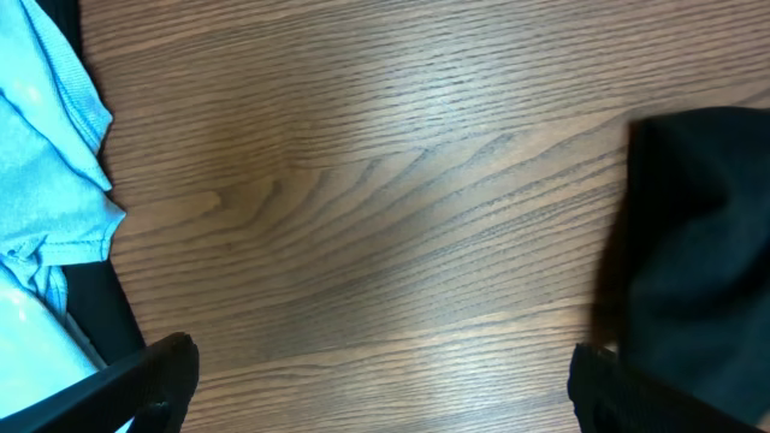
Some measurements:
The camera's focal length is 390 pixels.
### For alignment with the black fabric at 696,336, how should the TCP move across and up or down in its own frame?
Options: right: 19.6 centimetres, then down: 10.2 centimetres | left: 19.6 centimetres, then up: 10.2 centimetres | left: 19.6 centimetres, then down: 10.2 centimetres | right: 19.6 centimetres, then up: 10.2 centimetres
right: 19.6 centimetres, then down: 10.2 centimetres

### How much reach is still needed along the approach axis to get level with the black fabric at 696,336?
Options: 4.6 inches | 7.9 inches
4.6 inches

